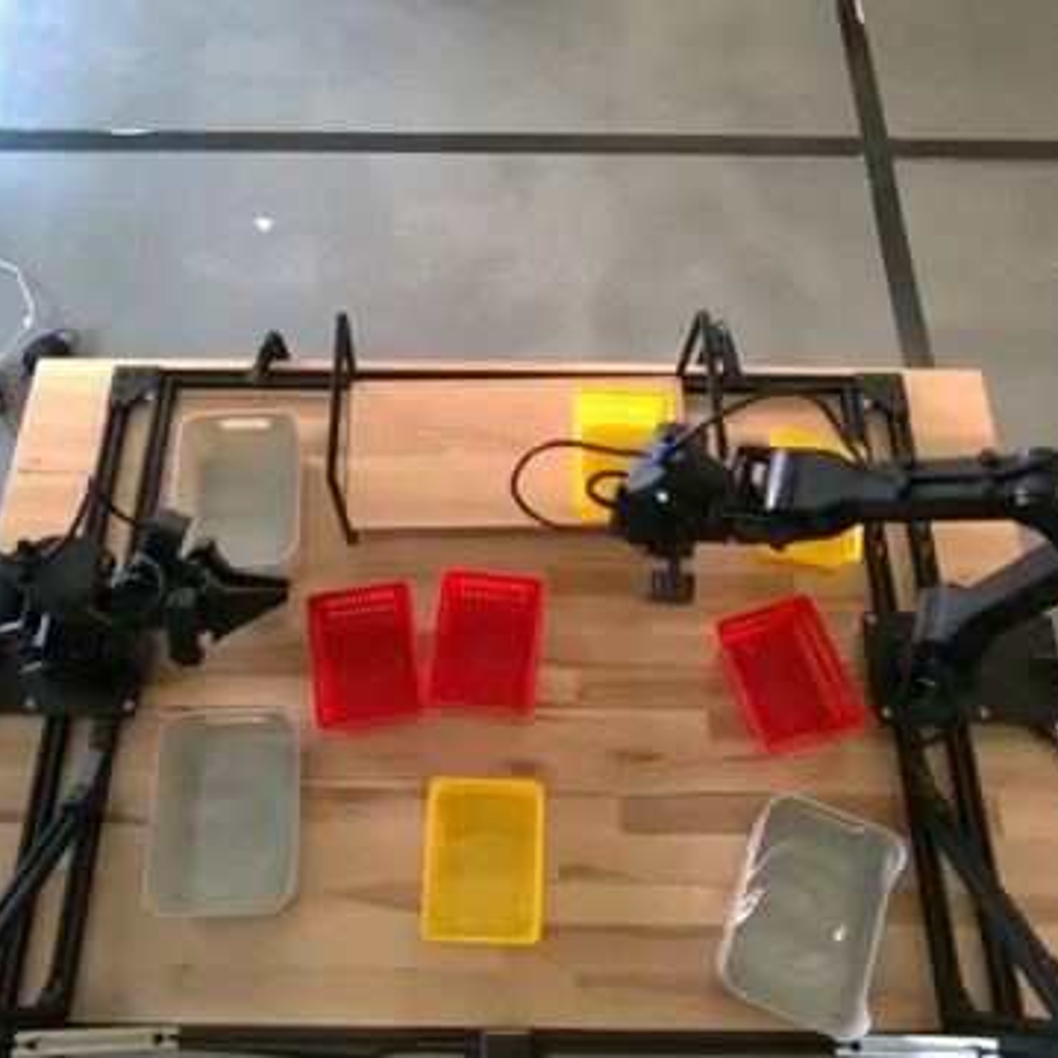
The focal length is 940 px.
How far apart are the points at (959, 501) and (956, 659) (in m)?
0.269
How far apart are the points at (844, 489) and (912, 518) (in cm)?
5.6
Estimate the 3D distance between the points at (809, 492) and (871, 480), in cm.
4.8
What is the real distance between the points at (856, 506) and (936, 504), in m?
0.060
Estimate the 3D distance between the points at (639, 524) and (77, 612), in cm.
51.6
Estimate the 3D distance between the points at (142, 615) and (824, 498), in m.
0.608
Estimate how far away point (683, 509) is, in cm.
83.2
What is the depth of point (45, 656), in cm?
90.5
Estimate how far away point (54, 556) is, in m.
0.789
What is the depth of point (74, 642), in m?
0.912
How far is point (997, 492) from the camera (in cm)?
68.8
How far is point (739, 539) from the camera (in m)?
0.843
